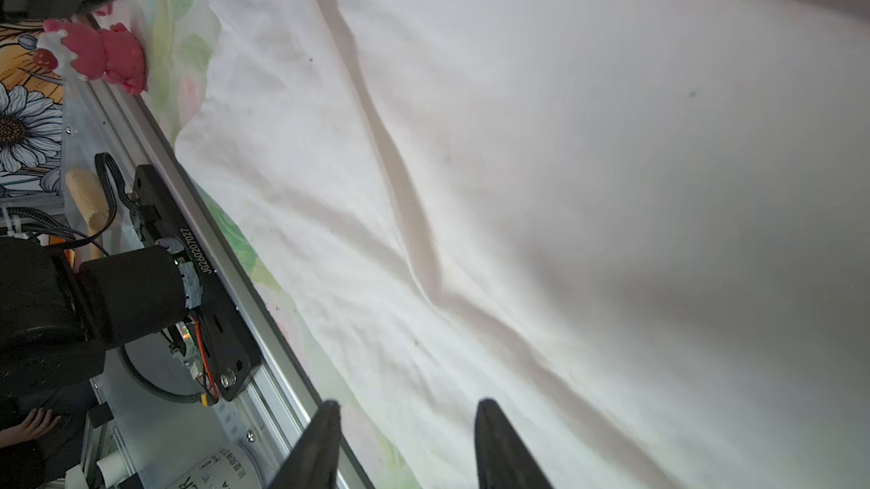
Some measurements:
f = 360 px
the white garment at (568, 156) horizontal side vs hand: Right.
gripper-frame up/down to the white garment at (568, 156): 2.0 in up.
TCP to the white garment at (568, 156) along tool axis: 2.1 in.
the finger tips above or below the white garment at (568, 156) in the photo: Below.
